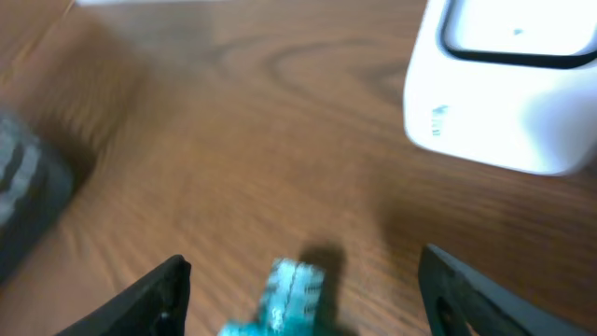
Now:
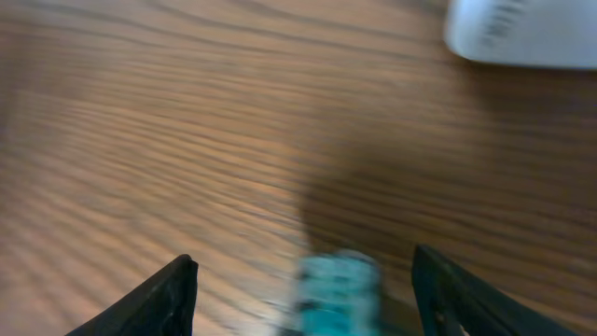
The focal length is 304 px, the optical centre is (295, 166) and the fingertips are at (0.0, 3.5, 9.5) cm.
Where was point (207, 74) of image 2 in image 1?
[252, 127]
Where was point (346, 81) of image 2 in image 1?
[341, 149]
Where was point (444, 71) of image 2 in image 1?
[408, 152]
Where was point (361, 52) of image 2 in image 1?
[355, 130]
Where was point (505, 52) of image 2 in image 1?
[440, 145]
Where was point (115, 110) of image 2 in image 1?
[186, 143]
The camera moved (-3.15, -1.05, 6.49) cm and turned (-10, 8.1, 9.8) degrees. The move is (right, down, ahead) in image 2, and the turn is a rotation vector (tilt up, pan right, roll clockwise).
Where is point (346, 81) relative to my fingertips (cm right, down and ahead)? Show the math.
Match in image 1: (341, 149)
Lens distortion: small
Without the rotation = (341, 149) rotated by (10, -8.1, -9.8) degrees = (290, 91)
Shift in x = 290 - 346 = -56 px
Pixels from centre = 290 - 295 = -5 px
Depth = (focal length × move right - pixels from centre × move ahead) / shift = (304 × (-3.15) - (-5) × 6.49) / (-56) = (-957.6 - (-32.45)) / (-56) = -925.15 / (-56) = 16.5 cm
Right of the camera = (x - centre x) × depth / focal length = (346 - 295) × 16.5 / 304 = 2.8 cm
Down from the camera = (y - centre y) × depth / focal length = (81 - 166) × 16.5 / 304 = -4.6 cm
Offset = (right, down, depth) - fingertips = (2.8, -4.6, 16.5) - (0.0, 3.5, 9.5) = (2.8, -8.1, 7.0) cm
Would the fingertips close on that exact spot? no
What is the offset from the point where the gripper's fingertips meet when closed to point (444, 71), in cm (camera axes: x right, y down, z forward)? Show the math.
Match in image 1: (408, 152)
Lens distortion: small
Without the rotation = (408, 152) rotated by (10, -8.1, -9.8) degrees = (355, 84)
Shift in x = 355 - 444 = -89 px
Pixels from centre = 355 - 295 = 60 px
Depth = (focal length × move right - pixels from centre × move ahead) / shift = (304 × (-3.15) - 60 × 6.49) / (-89) = (-957.6 - 389.4) / (-89) = -1347 / (-89) = 15.1 cm
Right of the camera = (x - centre x) × depth / focal length = (444 - 295) × 15.1 / 304 = 7.4 cm
Down from the camera = (y - centre y) × depth / focal length = (71 - 166) × 15.1 / 304 = -4.7 cm
Offset = (right, down, depth) - fingertips = (7.4, -4.7, 15.1) - (0.0, 3.5, 9.5) = (7.4, -8.2, 5.6) cm
Would the fingertips close on that exact spot? no
